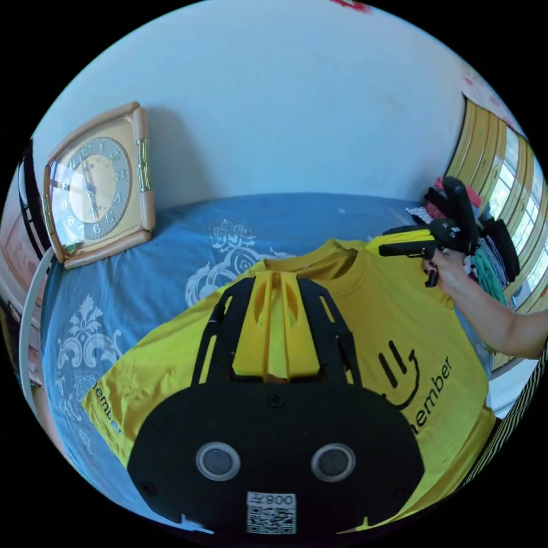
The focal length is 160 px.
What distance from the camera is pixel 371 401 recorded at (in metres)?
0.04

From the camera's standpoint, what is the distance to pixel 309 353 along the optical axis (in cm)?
6.8

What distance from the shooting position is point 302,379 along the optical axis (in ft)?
0.20

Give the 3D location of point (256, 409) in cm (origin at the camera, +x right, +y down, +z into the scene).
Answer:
(-0.7, 4.4, 4.4)

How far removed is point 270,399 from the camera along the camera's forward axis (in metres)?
0.05

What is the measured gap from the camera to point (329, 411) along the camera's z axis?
4.2 centimetres

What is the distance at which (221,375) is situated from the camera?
5.8 centimetres

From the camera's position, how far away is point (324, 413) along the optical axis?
0.04m

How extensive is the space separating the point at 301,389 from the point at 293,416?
0.41 inches

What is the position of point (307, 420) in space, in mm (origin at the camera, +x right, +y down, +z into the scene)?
(10, 47, 40)

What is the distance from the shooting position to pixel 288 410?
44 mm

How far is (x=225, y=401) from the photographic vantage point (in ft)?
0.15

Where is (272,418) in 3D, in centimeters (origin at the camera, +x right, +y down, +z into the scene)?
(-0.2, 4.6, 4.1)

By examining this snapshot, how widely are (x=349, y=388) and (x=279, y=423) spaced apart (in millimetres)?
29
